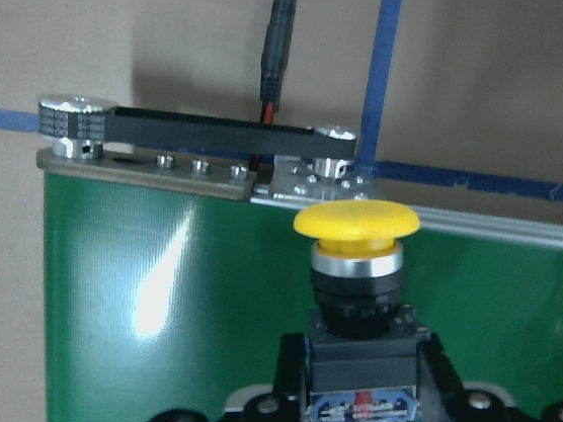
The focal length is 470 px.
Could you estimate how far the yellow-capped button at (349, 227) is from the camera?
roughly 14.7 cm
